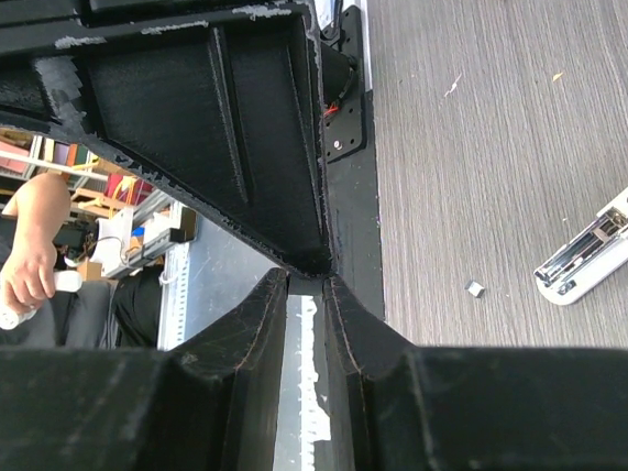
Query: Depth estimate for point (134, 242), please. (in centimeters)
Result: 104.2 cm
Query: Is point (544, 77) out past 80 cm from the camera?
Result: no
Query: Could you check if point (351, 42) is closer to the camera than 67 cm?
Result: yes
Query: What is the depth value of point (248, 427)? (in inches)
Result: 2.6 in
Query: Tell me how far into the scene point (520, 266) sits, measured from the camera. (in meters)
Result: 0.326 m
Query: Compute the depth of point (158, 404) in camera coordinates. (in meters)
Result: 0.038 m
